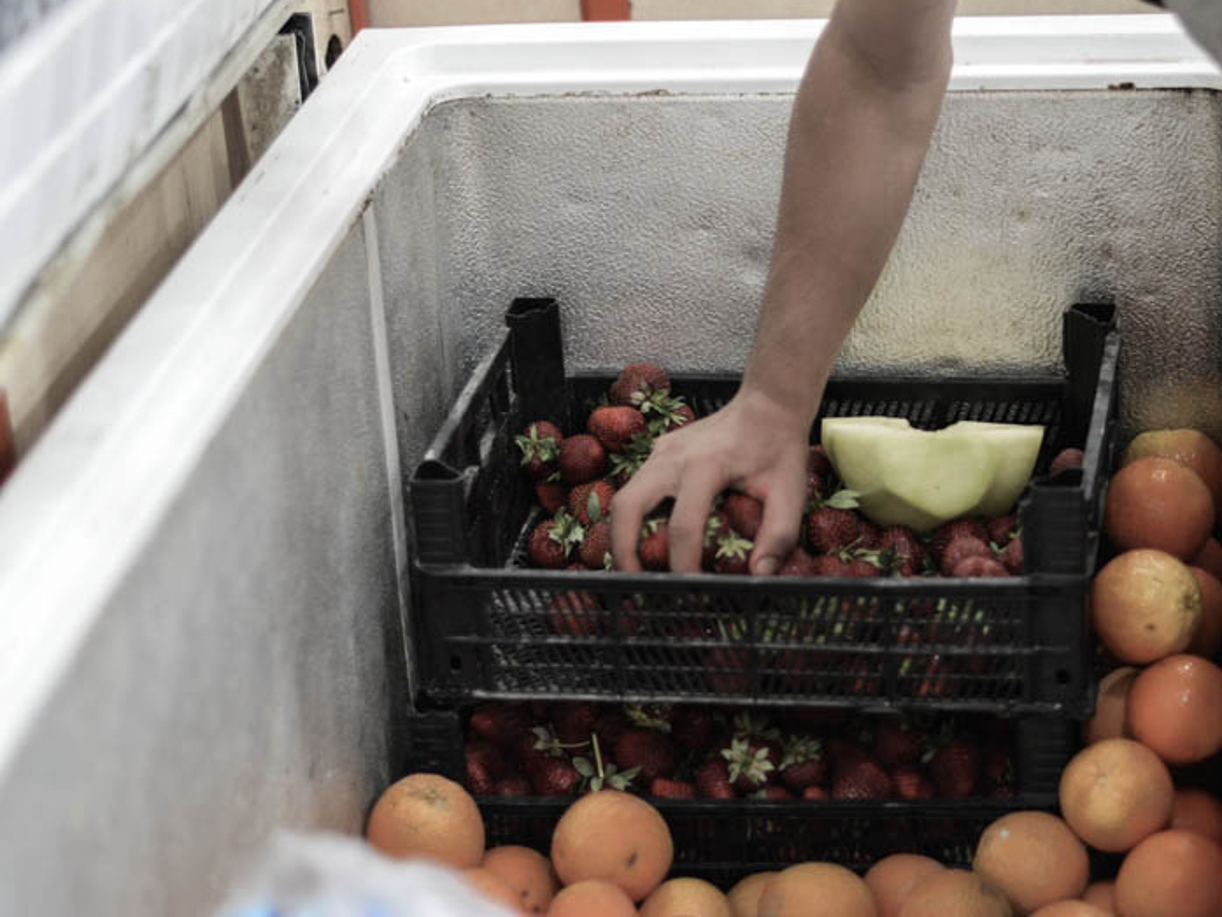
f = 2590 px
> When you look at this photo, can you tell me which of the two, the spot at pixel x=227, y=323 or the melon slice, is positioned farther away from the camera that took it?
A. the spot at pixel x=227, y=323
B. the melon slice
B
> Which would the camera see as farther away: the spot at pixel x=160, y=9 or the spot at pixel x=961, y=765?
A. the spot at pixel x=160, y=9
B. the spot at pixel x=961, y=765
B
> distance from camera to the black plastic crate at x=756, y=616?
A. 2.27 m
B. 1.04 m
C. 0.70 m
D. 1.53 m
D
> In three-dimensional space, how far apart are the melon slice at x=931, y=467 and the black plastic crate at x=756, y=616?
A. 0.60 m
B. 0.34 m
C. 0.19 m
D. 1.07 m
C
